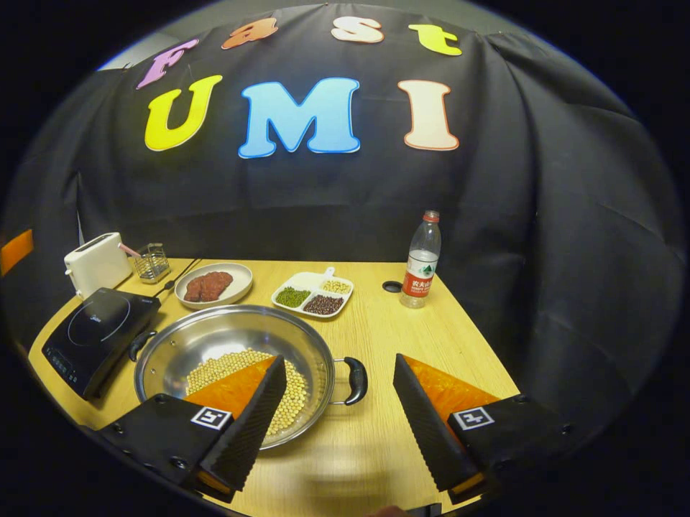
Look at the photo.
How far into the scene is the table at (426, 337), counting from the camera (cm)?
39.5 cm
Could you check which is nearer to the camera, the spot at pixel (334, 243) or the spot at pixel (194, 295)?
the spot at pixel (194, 295)
What's the z-distance of the spot at pixel (213, 335) from the camera (cm)?
32.6 cm
What distance is the spot at pixel (177, 187) from the camera at (cm)?
61.0 cm
What's the range from the camera to the spot at pixel (432, 115) (cm)?
54.6 cm
what is distance of the spot at pixel (372, 208) to the camera
Answer in cm.
68.0 cm
How far away from the viewer does the spot at pixel (294, 141) sit (cm)?
58.3 cm
What's the as-the-crow-flies distance from the spot at pixel (213, 335) to the table at (426, 337) (cm)?
38.3 cm
